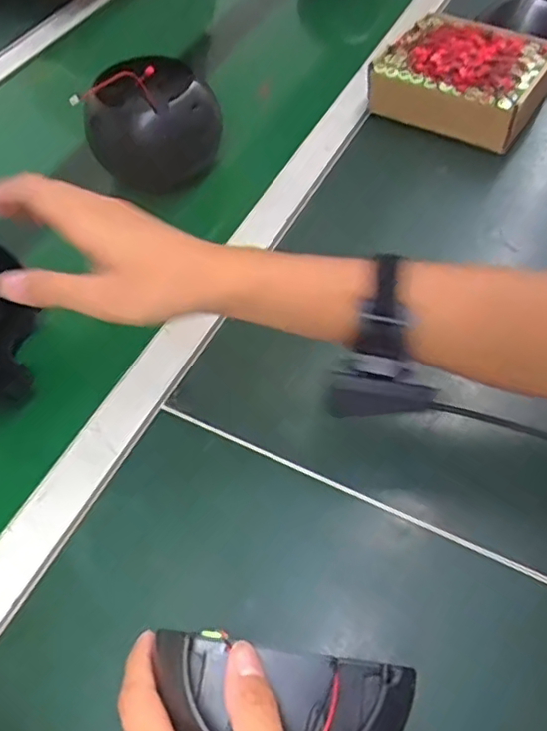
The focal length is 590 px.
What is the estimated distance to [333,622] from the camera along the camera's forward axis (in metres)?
0.37

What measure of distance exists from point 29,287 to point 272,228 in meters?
0.30

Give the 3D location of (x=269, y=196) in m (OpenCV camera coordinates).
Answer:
(-0.005, -0.174, 0.609)

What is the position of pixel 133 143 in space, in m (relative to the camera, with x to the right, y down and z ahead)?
(-0.138, -0.219, 0.587)

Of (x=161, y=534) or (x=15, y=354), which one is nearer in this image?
(x=161, y=534)

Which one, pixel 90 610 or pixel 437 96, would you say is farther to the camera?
pixel 437 96

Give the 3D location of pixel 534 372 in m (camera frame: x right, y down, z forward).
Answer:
(0.153, 0.004, 0.344)

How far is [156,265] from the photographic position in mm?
363

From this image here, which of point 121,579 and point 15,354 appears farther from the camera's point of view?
point 15,354

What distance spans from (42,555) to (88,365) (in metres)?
0.16

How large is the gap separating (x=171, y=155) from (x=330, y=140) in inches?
6.76

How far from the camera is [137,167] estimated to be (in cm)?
60.6

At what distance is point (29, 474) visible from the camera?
1.748 ft

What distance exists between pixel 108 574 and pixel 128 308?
0.575 ft

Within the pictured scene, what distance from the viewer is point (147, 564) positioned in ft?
1.30

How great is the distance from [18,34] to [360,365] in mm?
771

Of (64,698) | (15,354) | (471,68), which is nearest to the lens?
(64,698)

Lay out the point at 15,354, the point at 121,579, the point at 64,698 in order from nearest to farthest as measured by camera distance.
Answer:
1. the point at 64,698
2. the point at 121,579
3. the point at 15,354

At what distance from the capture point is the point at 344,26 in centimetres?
94.4

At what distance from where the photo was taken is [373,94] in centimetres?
65.5

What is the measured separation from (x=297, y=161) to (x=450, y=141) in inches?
6.79

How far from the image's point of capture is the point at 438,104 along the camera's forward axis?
2.025 ft

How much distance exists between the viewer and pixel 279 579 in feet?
1.27
